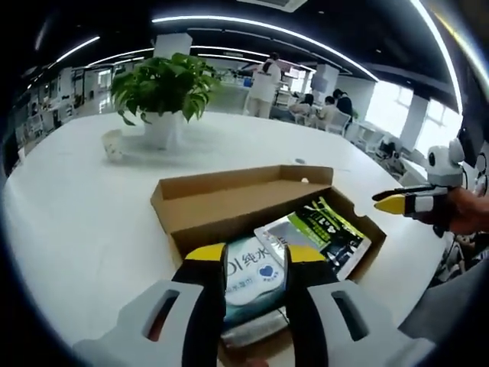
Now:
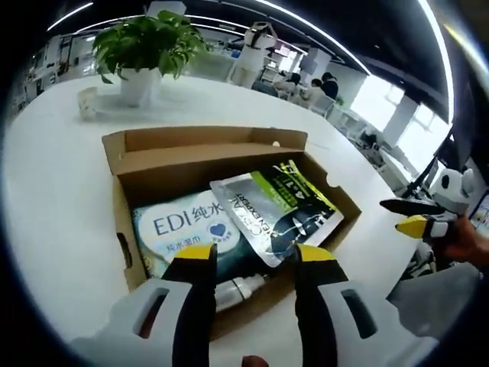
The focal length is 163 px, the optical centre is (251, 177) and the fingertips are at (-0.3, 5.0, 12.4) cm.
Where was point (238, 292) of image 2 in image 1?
[283, 318]
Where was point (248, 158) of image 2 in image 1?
[285, 204]
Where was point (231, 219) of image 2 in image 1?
[276, 260]
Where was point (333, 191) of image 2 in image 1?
[360, 220]
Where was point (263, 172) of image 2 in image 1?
[298, 213]
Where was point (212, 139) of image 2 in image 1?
[244, 181]
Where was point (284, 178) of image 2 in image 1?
[317, 216]
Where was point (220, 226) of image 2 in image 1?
[268, 268]
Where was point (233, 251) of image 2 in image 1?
[279, 287]
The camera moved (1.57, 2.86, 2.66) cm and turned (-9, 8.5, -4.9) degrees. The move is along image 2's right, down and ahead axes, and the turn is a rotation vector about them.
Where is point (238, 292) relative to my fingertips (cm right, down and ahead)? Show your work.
In image 1: (283, 318)
Lens distortion: too large to triangulate
Depth by eye ~ 13.7 cm
Right of the camera ~ -1.3 cm
Down from the camera ~ 11.9 cm
Offset = (right, down, depth) - fingertips = (-1.3, 11.9, 13.7) - (-0.3, 5.0, 12.4) = (-1.0, 6.9, 1.3) cm
Would closing now pinch that exact spot? no
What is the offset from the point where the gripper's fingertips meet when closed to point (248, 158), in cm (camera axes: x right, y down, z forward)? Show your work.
In image 1: (285, 204)
Lens distortion: small
With the camera's turn undone = (285, 204) rotated by (9, -8.5, 4.9) degrees = (259, 180)
Disparity in y = 180 - 158 = 22 px
Pixels from centre = 180 - 177 = 3 px
Depth = (focal length * move down - pixels from centre * move ahead) / disparity = (163 * 2.86 - 3 * 2.66) / 22 = (466.18 - 7.98) / 22 = 458.2 / 22 = 20.8 cm
Right of the camera = (x - centre x) * depth / focal length = (248 - 251) * 20.8 / 163 = -0.4 cm
Down from the camera = (y - centre y) * depth / focal length = (158 - 177) * 20.8 / 163 = -2.4 cm
Offset = (right, down, depth) - fingertips = (-0.4, -2.4, 20.8) - (-0.3, 5.0, 12.4) = (-0.1, -7.4, 8.4) cm
Would closing now pinch that exact spot? no
